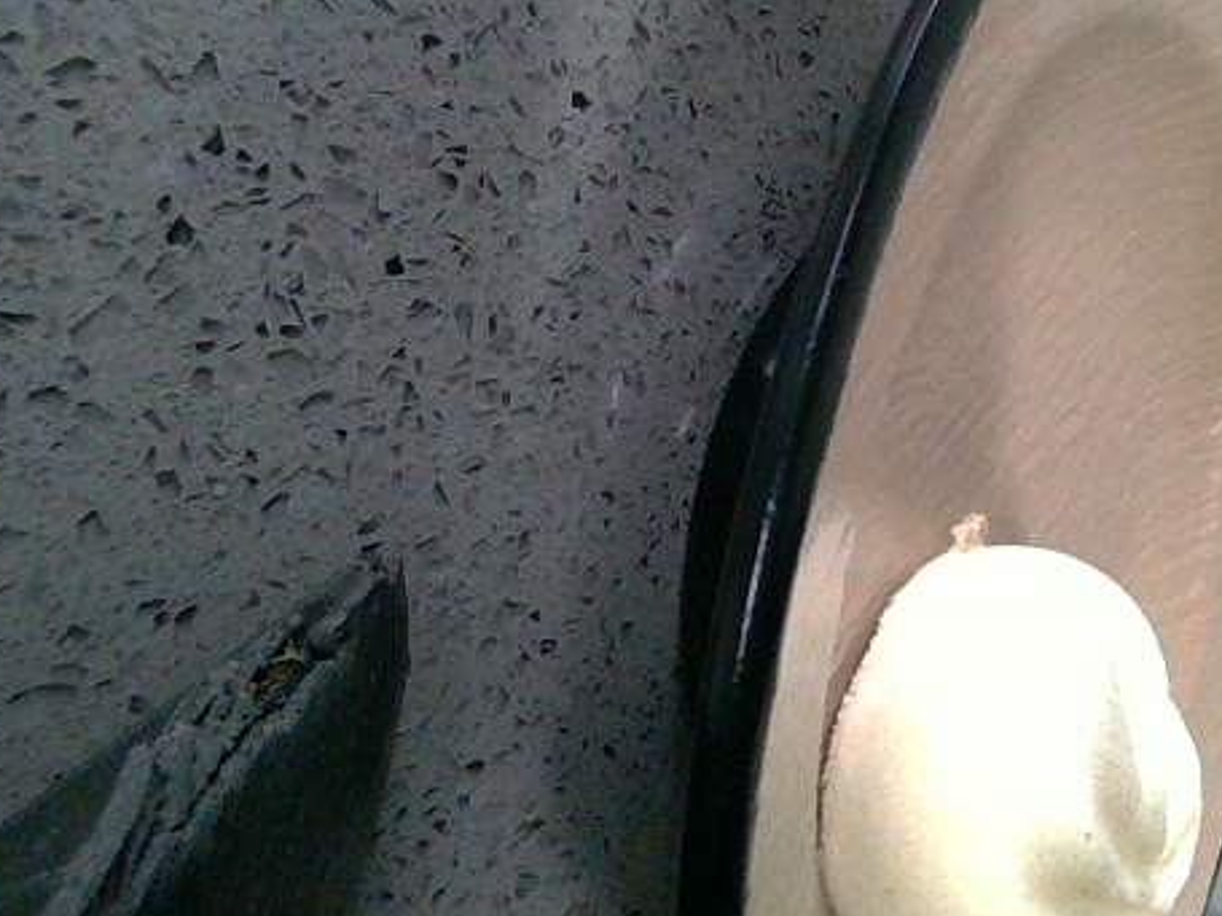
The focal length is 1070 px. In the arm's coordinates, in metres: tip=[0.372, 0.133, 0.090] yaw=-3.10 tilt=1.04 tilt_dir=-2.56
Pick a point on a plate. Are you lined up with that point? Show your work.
Plate: pixel (1051, 323)
Where the gripper would land if it went straight down: (547, 536)
Gap right in the image ≈ 0.090 m
Gap up in the image ≈ 0.023 m
Image right, in the arm's axes = (cos(yaw), sin(yaw)) = (cos(-3.10), sin(-3.10)) = (-0.999, -0.042)
Image up, in the arm's axes = (-sin(yaw), cos(yaw)) = (0.042, -0.999)
Move = gap right × image right + gap up × image up = 0.090 × (-0.999, -0.042) + 0.023 × (0.042, -0.999) = (-0.089, -0.027) m
New position = tip + move = (0.372, 0.133) + (-0.089, -0.027) = (0.283, 0.106) m
Distance to move = √((-0.089)² + (-0.027)²) = 0.093 m
Lined up (within 0.02 m)? 0.093 ≥ 0.02, so no
